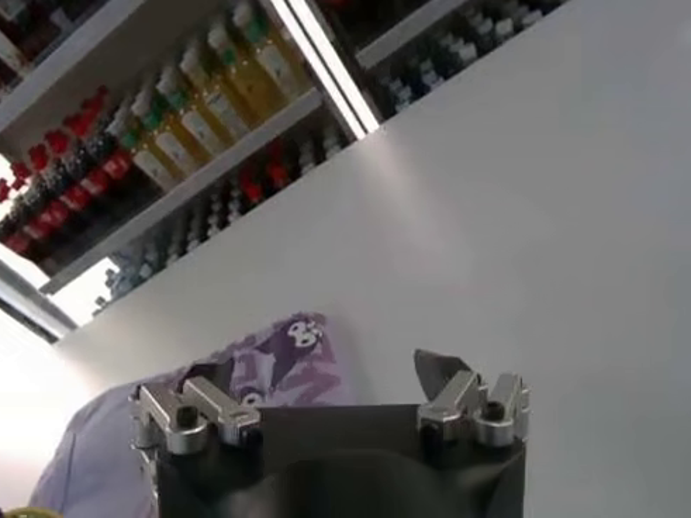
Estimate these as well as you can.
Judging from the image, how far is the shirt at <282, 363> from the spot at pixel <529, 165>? approximately 8.8 inches
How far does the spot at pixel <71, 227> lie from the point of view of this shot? approximately 44.0 inches
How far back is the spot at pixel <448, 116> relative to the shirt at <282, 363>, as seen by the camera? approximately 5.1 inches
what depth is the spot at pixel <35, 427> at approximately 19.5 inches
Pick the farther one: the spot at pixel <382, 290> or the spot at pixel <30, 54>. the spot at pixel <30, 54>
